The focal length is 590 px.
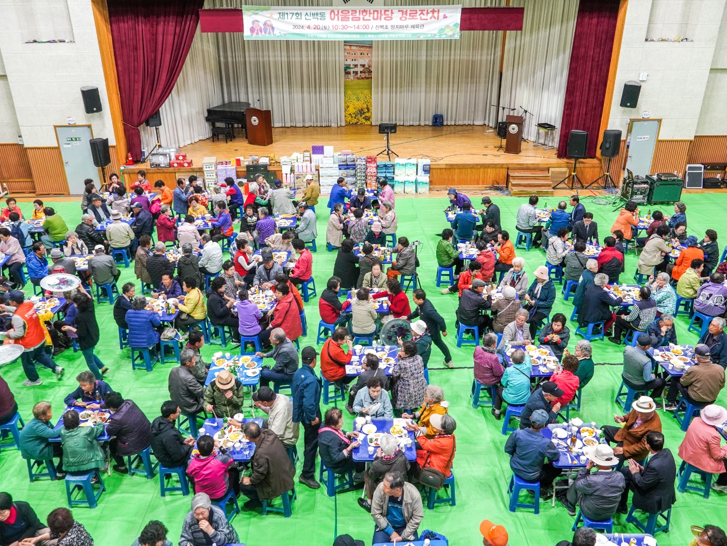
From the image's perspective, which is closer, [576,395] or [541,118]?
[576,395]

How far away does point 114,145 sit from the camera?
1767cm

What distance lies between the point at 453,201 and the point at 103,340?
825cm

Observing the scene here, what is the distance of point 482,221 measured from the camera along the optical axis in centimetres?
1350

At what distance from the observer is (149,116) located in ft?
60.2

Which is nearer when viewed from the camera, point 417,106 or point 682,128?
point 682,128

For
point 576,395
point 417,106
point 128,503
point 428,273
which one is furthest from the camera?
point 417,106

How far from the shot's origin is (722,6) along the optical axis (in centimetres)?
1672

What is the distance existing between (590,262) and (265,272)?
18.7 ft

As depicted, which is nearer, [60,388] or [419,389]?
[419,389]

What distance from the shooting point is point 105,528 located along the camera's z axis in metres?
6.88

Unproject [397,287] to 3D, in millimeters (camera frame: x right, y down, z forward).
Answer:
(539, 226, 9179)

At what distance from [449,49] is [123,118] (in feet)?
42.6

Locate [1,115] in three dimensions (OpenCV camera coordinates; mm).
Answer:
(-10876, -4733, 17625)

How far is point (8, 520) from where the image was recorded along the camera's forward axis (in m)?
5.79

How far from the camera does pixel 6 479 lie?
7585mm

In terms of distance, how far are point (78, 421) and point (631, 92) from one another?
54.4 feet

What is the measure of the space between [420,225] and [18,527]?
37.9ft

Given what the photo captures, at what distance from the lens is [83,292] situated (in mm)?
9366

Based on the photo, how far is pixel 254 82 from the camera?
78.5 ft

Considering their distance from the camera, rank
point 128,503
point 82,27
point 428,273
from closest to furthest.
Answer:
point 128,503 → point 428,273 → point 82,27

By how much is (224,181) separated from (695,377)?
1359 centimetres

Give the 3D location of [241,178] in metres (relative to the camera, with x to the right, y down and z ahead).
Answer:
(-3.70, -2.87, 17.76)
